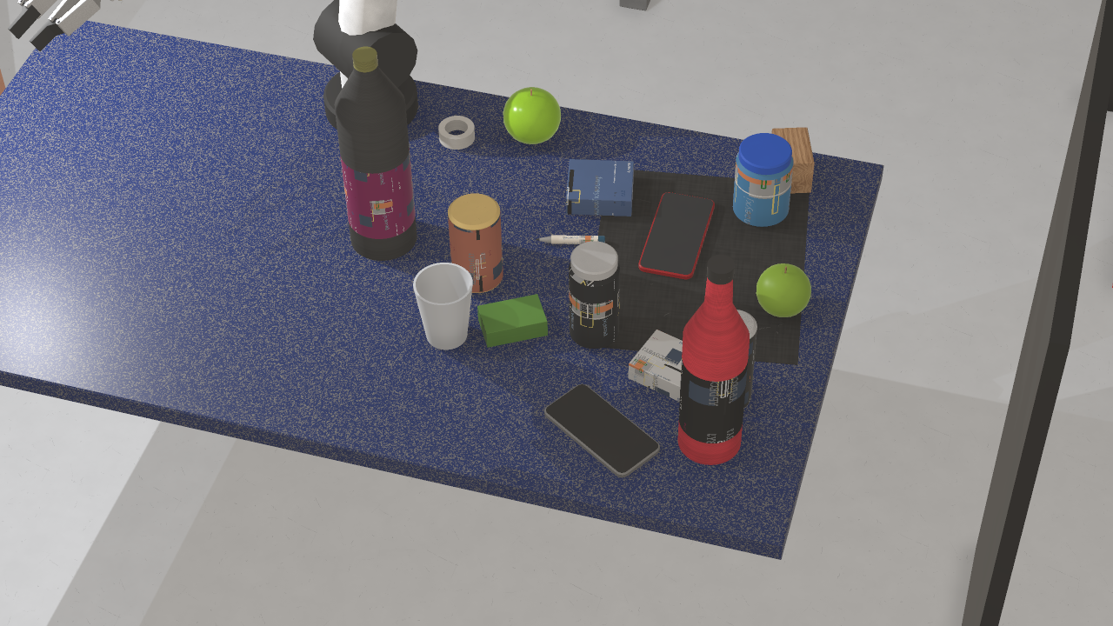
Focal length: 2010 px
In camera coordinates, pixel (441, 310) has a depth of 246 cm.
The scene depth at the jar at (763, 180) is 260 cm.
The depth of the cup at (444, 303) is 245 cm.
The box at (600, 188) appears at a camera distance of 268 cm.
The bottle at (376, 161) is at a depth of 251 cm.
